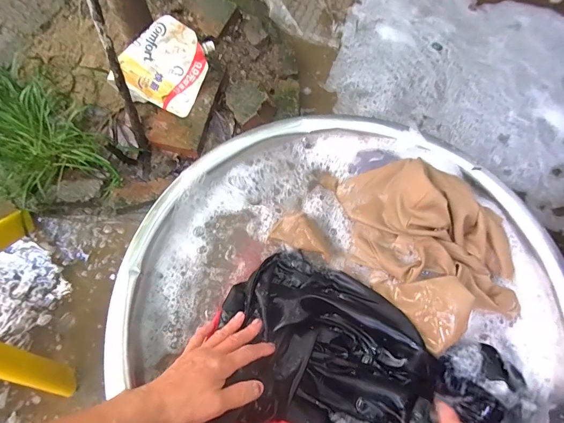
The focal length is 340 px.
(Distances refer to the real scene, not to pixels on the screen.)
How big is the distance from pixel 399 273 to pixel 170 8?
2.634ft

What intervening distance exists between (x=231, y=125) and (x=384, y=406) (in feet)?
1.92

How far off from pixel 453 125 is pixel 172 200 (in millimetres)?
660

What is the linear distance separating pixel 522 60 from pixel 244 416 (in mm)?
1020

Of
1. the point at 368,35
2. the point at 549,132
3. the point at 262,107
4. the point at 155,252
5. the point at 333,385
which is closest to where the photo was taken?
the point at 333,385

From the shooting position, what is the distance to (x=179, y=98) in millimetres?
717

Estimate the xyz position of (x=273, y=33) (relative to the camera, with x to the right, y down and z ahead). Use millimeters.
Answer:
(-20, -438, 839)

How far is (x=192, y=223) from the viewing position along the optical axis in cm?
54.4

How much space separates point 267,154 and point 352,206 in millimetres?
169

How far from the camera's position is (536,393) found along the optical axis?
0.49 m

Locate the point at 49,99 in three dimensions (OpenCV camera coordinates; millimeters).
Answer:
(-456, -219, 667)

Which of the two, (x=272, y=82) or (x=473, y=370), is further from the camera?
(x=272, y=82)

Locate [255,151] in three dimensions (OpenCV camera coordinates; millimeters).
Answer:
(-45, -102, 584)

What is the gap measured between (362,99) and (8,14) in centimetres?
95.8

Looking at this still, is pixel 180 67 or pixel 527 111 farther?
pixel 527 111

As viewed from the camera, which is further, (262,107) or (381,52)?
(381,52)

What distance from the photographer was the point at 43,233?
2.214ft

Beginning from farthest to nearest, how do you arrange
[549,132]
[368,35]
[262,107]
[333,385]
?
[368,35] → [549,132] → [262,107] → [333,385]

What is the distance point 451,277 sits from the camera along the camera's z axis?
1.587 ft

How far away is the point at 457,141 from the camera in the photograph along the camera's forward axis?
78.8cm

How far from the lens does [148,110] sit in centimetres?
72.4

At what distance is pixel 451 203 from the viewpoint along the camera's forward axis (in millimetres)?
516

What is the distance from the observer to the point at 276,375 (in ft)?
1.46
